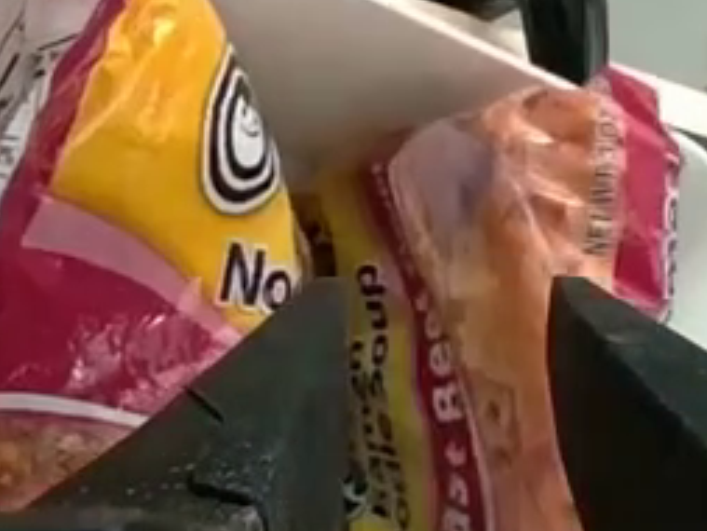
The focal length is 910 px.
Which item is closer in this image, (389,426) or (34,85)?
(34,85)

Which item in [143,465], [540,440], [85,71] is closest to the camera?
[143,465]

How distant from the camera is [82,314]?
0.099 m

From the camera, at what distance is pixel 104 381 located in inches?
3.96

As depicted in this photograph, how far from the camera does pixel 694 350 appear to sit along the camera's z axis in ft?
0.278

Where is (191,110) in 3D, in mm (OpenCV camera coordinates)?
(-18, -18, 104)

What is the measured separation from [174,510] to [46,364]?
0.042m

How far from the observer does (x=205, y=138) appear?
105 mm

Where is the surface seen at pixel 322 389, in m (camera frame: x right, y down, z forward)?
(-0.003, 0.011, 0.083)

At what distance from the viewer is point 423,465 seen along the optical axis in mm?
154

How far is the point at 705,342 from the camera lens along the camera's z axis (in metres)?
0.204

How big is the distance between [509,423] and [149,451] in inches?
3.37

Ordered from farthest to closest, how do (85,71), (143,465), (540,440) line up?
(540,440) > (85,71) > (143,465)

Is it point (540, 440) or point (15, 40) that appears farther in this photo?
point (540, 440)

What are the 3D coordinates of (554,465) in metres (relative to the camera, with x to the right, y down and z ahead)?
(0.030, 0.030, 0.139)

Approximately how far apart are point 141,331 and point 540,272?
0.061m

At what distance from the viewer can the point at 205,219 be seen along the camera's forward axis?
0.107 meters

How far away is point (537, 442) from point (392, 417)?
27 millimetres

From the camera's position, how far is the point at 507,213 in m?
0.138

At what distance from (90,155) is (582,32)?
106 mm

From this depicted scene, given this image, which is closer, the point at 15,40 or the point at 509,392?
the point at 15,40

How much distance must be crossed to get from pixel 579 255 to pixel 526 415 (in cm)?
2.6

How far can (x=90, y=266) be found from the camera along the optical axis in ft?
0.326
